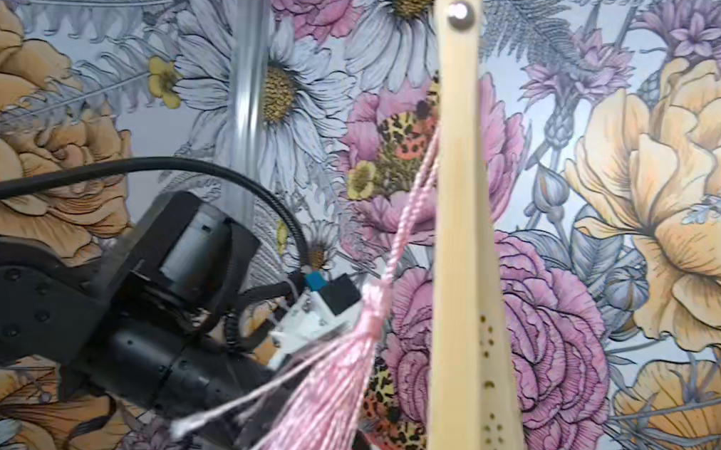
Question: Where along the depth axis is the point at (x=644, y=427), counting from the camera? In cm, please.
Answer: 48.5 cm

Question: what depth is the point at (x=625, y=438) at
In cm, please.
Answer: 49.6 cm

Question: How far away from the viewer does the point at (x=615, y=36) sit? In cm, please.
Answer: 54.8 cm

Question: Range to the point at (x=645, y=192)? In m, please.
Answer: 0.508 m

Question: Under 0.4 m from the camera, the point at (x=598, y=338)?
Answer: nope

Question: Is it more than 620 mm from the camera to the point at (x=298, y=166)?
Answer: yep

